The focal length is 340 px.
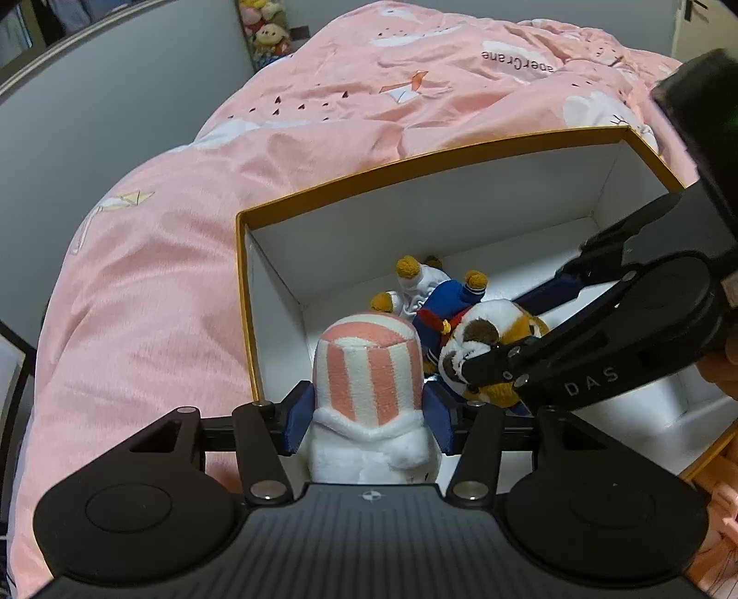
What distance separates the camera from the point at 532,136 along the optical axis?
0.19 m

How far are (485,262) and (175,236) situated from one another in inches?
9.88

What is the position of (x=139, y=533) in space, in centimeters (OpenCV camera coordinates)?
(-4.0, 3.9, 3.9)

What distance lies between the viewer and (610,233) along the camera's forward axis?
0.16 m

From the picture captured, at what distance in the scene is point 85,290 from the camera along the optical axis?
194mm

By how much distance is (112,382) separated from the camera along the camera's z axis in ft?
0.50

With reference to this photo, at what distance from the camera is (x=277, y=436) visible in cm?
9.6

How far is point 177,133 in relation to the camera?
1286mm

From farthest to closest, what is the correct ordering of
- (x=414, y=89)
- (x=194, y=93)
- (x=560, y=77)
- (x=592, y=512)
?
1. (x=194, y=93)
2. (x=414, y=89)
3. (x=560, y=77)
4. (x=592, y=512)

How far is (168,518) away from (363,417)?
93 millimetres

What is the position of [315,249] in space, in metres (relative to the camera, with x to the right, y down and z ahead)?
(-0.039, -0.040, 0.235)

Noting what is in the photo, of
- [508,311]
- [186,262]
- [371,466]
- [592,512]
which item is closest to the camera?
[592,512]

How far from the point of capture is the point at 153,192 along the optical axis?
0.25 meters

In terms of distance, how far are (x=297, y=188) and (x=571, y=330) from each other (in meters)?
0.28

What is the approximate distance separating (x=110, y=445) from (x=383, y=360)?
149 mm

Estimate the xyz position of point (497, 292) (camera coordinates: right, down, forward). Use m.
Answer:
(0.104, -0.012, 0.270)

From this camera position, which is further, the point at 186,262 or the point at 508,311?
the point at 186,262

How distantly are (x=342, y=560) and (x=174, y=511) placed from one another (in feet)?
0.11

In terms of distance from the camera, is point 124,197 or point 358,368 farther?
point 124,197

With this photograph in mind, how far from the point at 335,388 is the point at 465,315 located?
98mm

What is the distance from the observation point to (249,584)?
0.04 metres

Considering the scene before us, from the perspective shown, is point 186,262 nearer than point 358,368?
No

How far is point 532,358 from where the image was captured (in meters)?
0.13
